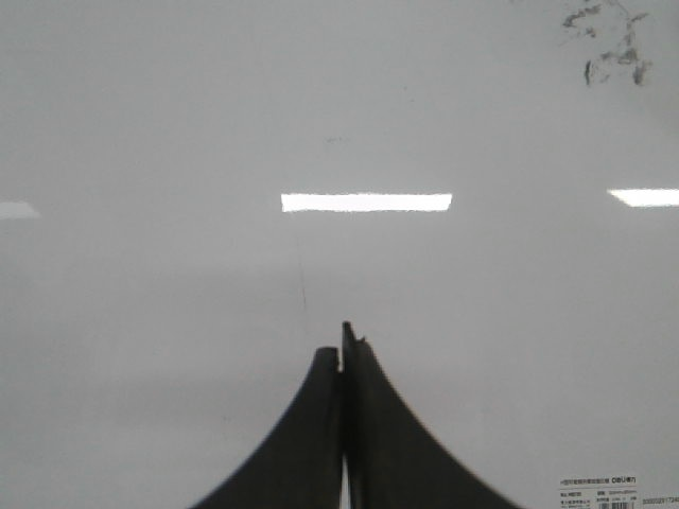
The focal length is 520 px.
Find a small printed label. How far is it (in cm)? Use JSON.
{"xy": [614, 494], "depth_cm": 34.9}
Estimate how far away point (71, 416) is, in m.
0.325
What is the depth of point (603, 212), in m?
0.326
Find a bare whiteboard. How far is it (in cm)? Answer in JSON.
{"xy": [159, 126], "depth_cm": 31.8}
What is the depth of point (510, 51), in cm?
32.0
